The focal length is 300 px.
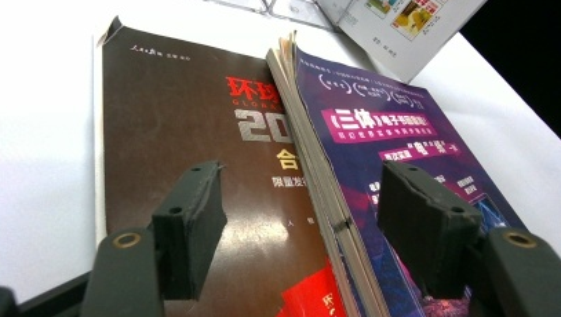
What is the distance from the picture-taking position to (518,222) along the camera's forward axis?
22.9 cm

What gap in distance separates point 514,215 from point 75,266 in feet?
0.933

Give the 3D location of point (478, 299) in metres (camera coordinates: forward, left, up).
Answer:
(0.066, -0.044, -0.031)

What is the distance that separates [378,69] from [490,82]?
0.951 ft

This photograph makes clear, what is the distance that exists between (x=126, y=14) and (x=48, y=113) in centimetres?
9.2

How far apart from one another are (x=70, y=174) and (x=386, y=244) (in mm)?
142

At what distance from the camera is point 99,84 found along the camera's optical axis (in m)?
0.143

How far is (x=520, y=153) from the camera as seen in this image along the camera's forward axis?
14.05 inches

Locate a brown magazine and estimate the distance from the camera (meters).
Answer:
(178, 119), 0.153 meters

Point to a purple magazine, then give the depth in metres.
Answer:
(376, 133), 0.201 metres

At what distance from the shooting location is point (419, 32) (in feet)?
0.937

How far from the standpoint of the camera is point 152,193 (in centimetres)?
12.4

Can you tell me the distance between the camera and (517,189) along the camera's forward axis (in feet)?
0.971

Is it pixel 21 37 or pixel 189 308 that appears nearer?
pixel 189 308

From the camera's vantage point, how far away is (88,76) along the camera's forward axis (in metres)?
0.148

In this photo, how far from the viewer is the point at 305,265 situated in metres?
0.138

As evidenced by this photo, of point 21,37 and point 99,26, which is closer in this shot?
point 21,37

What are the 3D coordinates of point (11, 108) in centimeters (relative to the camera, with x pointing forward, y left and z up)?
(12.2, 11.1, 2.1)

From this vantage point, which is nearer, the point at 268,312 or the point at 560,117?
the point at 268,312
